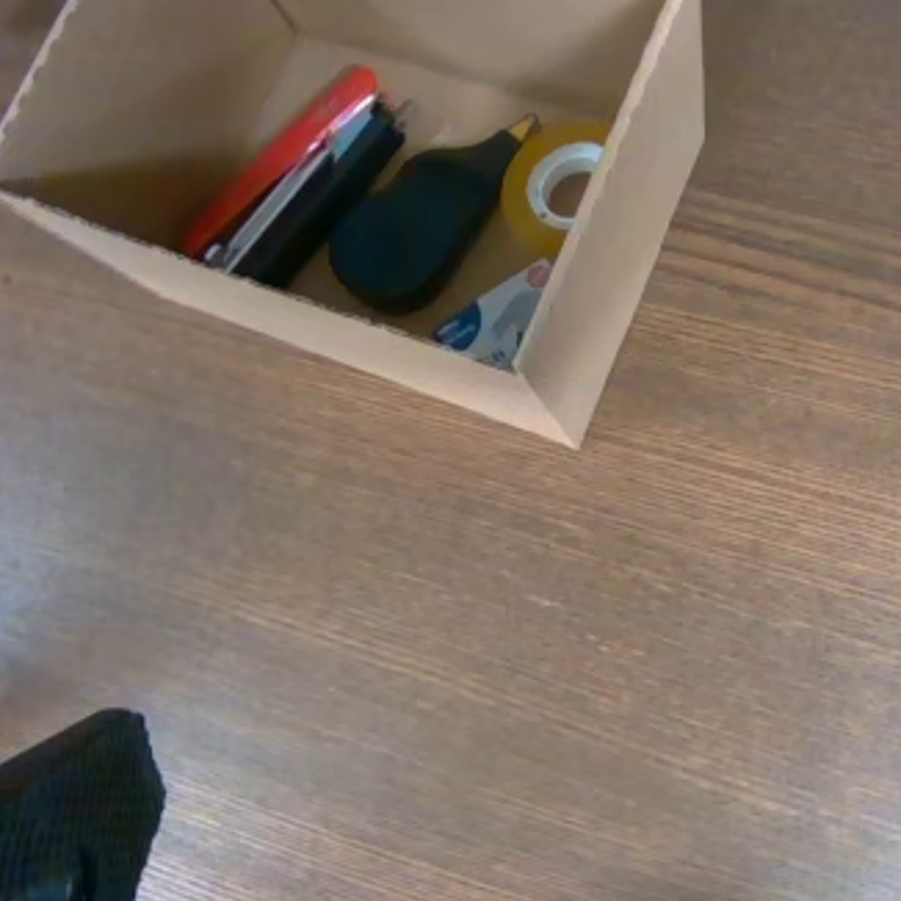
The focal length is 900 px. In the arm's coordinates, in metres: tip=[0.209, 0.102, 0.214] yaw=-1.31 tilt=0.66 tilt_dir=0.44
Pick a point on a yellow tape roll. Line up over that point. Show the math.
Yellow tape roll: at (559, 153)
Where the gripper would land: (677, 670)
Gap right in the image: about -0.040 m
Gap up in the image: about 0.190 m
Image right, in the arm's axes = (cos(yaw), sin(yaw)) = (cos(-1.31), sin(-1.31)) = (0.258, -0.966)
Image up, in the arm's axes = (-sin(yaw), cos(yaw)) = (0.966, 0.258)
Move = gap right * image right + gap up * image up = -0.040 * (0.258, -0.966) + 0.190 * (0.966, 0.258) = (0.173, 0.088) m
New position = tip + move = (0.209, 0.102) + (0.173, 0.088) = (0.382, 0.190) m
Length of the move = sqrt(0.173^2 + 0.088^2) = 0.194 m
Already lined up (within 0.02 m)? 0.194 >= 0.02, so no
